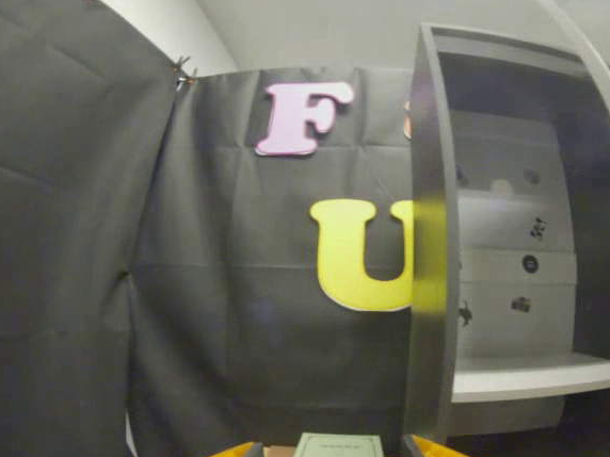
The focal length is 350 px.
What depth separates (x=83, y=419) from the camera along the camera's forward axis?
0.590 metres

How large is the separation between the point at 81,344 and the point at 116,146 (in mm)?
647

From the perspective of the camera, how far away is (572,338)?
0.547 metres

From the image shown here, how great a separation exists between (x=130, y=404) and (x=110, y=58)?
1225mm

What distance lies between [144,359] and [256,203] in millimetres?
609

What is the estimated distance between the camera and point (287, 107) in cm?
110.1

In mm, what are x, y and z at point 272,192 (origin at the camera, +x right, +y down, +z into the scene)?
(-94, -120, 974)

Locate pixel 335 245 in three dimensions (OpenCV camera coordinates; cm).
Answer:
(7.7, 4.9, 86.4)

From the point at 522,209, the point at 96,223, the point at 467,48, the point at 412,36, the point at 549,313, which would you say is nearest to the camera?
the point at 467,48

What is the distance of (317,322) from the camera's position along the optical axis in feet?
2.668

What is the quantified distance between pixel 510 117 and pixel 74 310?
1.232 meters

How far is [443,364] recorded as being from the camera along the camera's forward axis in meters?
0.341

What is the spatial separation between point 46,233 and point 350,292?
76.8 cm

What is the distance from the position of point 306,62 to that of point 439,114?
2761mm

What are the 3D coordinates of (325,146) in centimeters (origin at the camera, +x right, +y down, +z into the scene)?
(6.0, -28.9, 102.2)

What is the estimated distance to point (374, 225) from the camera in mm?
886

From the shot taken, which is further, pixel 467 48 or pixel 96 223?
pixel 96 223

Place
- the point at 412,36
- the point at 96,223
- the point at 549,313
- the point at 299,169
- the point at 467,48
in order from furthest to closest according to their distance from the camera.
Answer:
1. the point at 412,36
2. the point at 299,169
3. the point at 96,223
4. the point at 549,313
5. the point at 467,48

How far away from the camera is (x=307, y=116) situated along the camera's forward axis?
107.5cm

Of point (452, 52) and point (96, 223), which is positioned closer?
point (452, 52)

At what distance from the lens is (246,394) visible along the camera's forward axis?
788mm

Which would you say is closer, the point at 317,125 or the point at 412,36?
the point at 317,125

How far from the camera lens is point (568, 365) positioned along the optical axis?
40.9 cm
